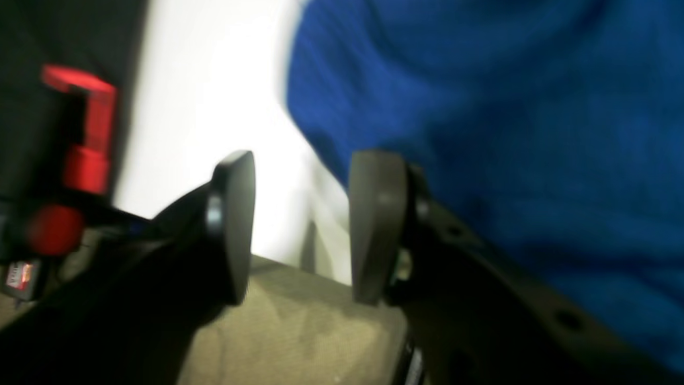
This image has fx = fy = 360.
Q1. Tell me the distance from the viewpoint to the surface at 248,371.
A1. Somewhere near 922 millimetres.

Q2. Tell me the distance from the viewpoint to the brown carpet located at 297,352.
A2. Somewhere near 918 millimetres.

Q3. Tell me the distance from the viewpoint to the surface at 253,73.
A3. Somewhere near 197 millimetres.

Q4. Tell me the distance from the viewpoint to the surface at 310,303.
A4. Somewhere near 918 millimetres.

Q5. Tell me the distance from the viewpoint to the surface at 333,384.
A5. Somewhere near 913 millimetres.

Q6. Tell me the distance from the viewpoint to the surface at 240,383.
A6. Somewhere near 922 millimetres.

